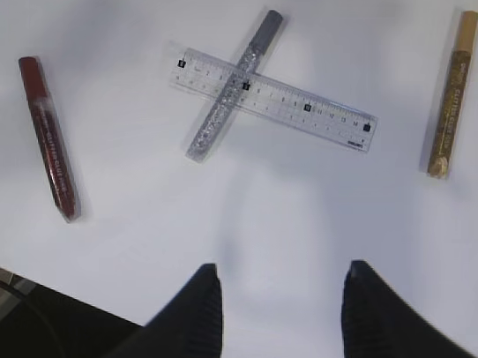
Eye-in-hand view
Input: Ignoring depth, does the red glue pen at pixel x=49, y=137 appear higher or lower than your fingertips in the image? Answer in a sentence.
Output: In the image, the red glue pen at pixel x=49, y=137 appears higher than the fingertips.
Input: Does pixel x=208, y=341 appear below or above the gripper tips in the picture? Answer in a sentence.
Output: In the picture, pixel x=208, y=341 is below the gripper tips.
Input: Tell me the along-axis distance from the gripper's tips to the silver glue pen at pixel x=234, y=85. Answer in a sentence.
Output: Looking down the gripper's axis, the fingertips are behind the silver glue pen at pixel x=234, y=85 by 9.5 in.
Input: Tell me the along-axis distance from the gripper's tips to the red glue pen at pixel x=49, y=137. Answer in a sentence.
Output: Looking down the gripper's axis, the fingertips are behind the red glue pen at pixel x=49, y=137 by 8.7 in.
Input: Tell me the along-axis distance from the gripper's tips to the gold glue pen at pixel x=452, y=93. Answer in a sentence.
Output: Looking down the gripper's axis, the fingertips are behind the gold glue pen at pixel x=452, y=93 by 9.1 in.
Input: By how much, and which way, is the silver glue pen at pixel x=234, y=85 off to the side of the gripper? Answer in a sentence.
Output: The sideways correction needed to align the end effector with the silver glue pen at pixel x=234, y=85 is 1.2 in left.
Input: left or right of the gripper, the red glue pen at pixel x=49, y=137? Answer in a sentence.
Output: The red glue pen at pixel x=49, y=137 is positioned to the gripper's left.
